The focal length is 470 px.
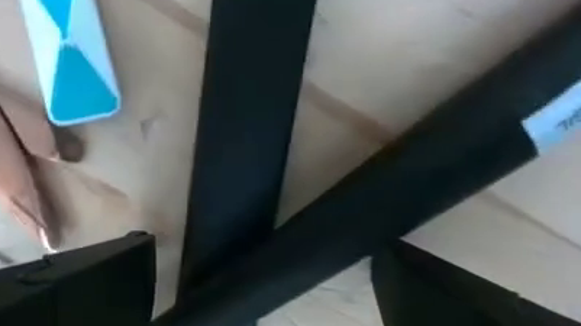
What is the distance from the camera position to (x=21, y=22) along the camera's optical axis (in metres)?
0.085

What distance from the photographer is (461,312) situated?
7.6 cm

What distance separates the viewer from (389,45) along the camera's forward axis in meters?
0.091

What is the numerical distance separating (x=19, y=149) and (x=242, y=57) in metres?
0.052

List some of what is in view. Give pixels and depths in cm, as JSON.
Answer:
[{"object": "slanting handle", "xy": [191, 325], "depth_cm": 9.9}]

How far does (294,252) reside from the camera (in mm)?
95

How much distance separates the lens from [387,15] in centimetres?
8.9

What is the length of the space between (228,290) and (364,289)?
3.2 cm

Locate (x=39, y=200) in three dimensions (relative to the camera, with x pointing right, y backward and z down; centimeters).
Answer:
(-5.6, -9.8, 0.8)

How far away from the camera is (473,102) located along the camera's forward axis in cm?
9.0

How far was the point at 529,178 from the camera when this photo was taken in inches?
4.00

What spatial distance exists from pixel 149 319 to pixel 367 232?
0.050 m

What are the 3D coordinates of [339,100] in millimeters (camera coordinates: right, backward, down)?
(9, -94, -12)

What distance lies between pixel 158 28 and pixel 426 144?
5.4cm

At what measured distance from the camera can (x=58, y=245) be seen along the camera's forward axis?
0.337 feet
